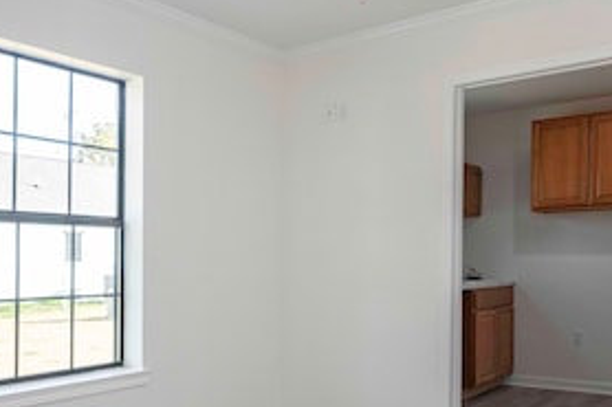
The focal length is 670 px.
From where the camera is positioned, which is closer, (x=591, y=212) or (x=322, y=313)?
(x=322, y=313)

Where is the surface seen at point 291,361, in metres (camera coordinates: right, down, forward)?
(-0.10, 1.06, 4.33)

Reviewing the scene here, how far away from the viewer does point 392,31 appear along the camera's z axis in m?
4.10

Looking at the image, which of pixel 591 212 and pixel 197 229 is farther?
pixel 591 212

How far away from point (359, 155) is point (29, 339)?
2.18 m

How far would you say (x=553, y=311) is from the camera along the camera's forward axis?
6074 millimetres

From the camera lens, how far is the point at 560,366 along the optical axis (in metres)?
5.97

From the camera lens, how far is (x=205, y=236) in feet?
12.8

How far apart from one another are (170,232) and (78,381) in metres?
0.95

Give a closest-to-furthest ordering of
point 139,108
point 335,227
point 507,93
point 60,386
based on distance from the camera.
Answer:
point 60,386
point 139,108
point 335,227
point 507,93

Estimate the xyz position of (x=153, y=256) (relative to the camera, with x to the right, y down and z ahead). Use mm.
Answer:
(-823, 294, 3560)

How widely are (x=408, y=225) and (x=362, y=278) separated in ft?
1.45

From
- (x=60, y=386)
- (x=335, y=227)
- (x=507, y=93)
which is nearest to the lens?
(x=60, y=386)

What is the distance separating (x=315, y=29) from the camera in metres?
4.14

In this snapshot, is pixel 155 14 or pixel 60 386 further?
pixel 155 14

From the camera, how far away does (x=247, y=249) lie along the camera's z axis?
4182 millimetres

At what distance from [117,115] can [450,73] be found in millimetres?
1850

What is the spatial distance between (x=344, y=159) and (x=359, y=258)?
0.63 m

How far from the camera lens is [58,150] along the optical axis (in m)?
3.31

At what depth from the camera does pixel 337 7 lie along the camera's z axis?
3792mm

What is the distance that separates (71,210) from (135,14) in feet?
3.56

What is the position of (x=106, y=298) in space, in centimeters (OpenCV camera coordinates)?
(-105, 50, 345)

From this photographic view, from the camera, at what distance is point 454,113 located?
12.7ft
